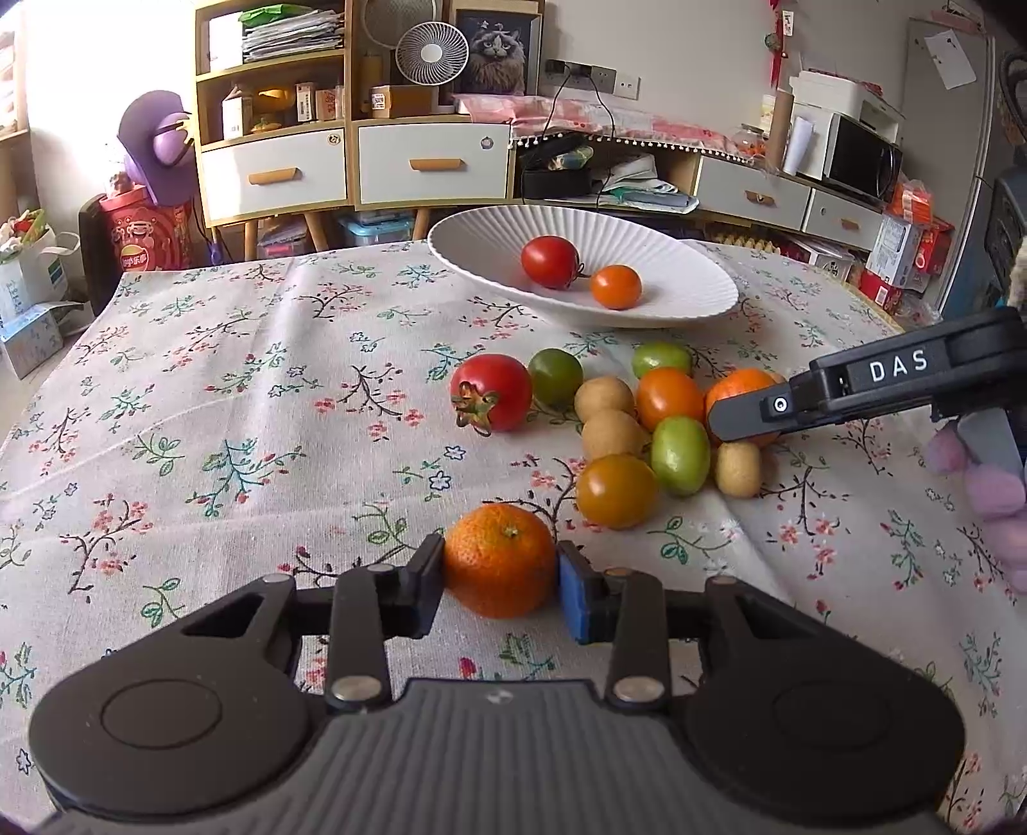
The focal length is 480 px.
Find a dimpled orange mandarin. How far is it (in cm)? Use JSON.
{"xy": [499, 561], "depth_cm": 12.8}
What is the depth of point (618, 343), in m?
0.279
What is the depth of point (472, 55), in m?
0.998
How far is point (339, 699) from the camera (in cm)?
5.7
